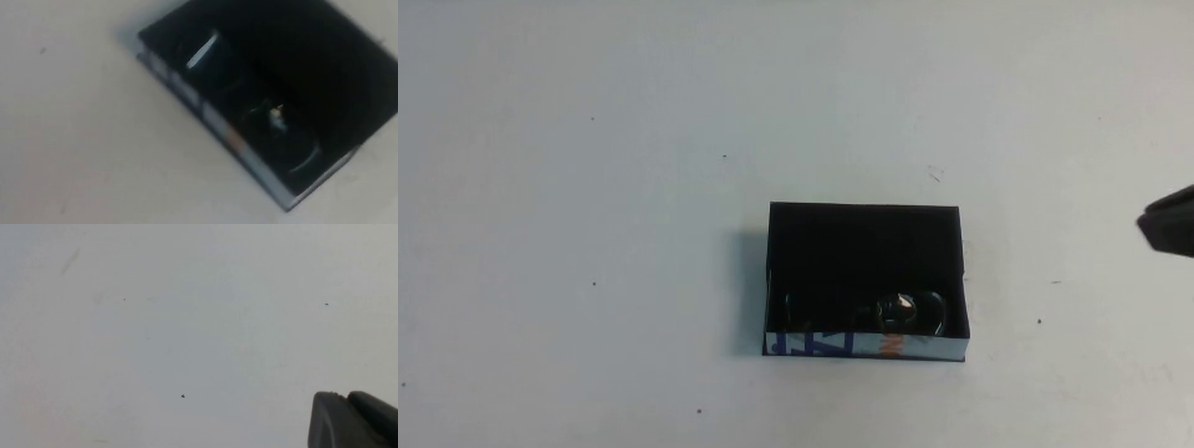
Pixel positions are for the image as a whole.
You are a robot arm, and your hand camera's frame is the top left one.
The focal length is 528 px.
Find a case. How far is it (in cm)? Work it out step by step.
Position in the image: (237, 147)
Edge pixels: (210, 129), (335, 8)
Size in the image = √((335 − 210)² + (129 − 8)²) = 174 px
Physical size ≈ 12.7 cm
Depth = focal length × physical size / size in the image = 528 × 12.7 / 174 = 38.5 cm
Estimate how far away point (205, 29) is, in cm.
38.1
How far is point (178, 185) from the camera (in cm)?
37.7
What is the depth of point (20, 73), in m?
0.394
